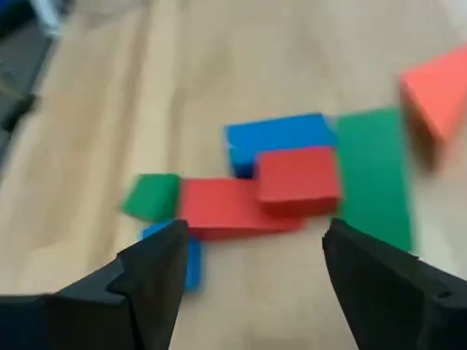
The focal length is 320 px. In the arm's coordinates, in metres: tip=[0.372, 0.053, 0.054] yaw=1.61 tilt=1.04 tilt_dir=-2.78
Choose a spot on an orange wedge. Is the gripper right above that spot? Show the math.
Orange wedge: at (448, 82)
Where the gripper would land: (309, 275)
Offset right in the image ≈ 0.079 m
Offset up in the image ≈ 0.064 m
Image right, in the arm's axes = (cos(yaw), sin(yaw)) = (cos(1.61), sin(1.61)) = (-0.039, 0.999)
Image up, in the arm's axes = (-sin(yaw), cos(yaw)) = (-0.999, -0.039)
Move = offset right × image right + offset up × image up = 0.079 × (-0.039, 0.999) + 0.064 × (-0.999, -0.039) = (-0.067, 0.076) m
New position = tip + move = (0.372, 0.053) + (-0.067, 0.076) = (0.305, 0.129) m
Distance to move = √((-0.067)² + 0.076²) = 0.101 m
Lined up (within 0.02 m)? 0.101 ≥ 0.02, so no
